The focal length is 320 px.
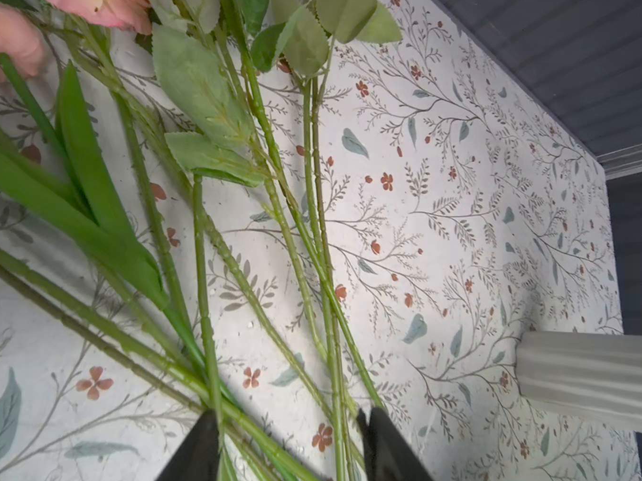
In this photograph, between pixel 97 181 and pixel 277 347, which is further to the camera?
pixel 277 347

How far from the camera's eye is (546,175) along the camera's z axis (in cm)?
51.7

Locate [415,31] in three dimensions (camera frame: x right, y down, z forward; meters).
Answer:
(0.100, -0.212, 0.360)

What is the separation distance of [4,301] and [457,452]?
349 mm

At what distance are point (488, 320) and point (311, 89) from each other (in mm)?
290

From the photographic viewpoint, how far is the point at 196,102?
15.4cm

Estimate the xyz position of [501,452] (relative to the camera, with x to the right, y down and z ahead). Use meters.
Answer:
(0.180, 0.201, 0.339)

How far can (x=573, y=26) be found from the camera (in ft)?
1.54

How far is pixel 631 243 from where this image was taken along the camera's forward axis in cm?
69.1

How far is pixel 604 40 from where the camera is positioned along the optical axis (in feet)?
1.59

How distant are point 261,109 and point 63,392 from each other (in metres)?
0.17

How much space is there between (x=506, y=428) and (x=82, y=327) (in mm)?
398

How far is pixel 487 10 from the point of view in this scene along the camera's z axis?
0.45 metres

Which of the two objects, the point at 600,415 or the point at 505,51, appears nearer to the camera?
the point at 600,415

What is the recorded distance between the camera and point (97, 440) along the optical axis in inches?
5.57

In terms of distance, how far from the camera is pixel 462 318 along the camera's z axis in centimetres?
33.5
